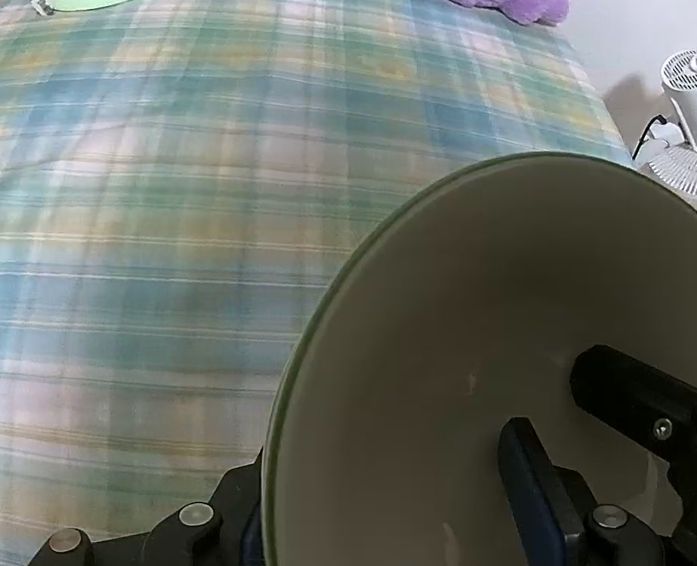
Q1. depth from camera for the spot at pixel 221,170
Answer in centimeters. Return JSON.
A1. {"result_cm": 28.4}

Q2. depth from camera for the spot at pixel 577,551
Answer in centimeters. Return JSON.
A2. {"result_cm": 6.3}

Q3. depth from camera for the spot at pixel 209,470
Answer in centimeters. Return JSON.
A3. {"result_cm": 20.3}

